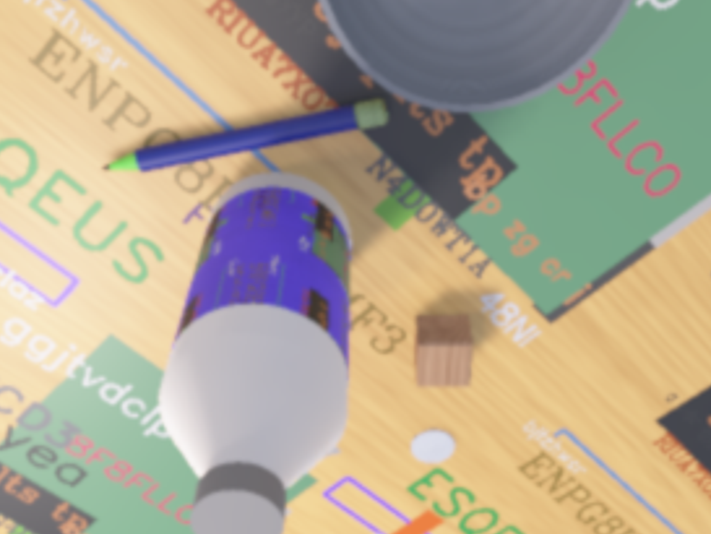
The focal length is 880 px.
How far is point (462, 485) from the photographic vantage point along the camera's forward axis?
0.516 metres

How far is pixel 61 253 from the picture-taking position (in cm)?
43.9

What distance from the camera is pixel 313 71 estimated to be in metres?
0.393

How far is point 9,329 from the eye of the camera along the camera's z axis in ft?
1.513

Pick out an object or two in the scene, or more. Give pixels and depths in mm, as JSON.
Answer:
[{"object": "cube", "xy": [444, 350], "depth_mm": 432}, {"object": "pen", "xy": [253, 136], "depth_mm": 397}, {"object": "coin", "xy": [433, 446], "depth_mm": 498}, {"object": "bottle", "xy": [261, 355], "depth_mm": 300}]

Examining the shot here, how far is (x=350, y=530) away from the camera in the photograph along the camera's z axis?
53.6 cm

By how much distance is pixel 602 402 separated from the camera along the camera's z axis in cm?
48.3

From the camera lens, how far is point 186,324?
329mm
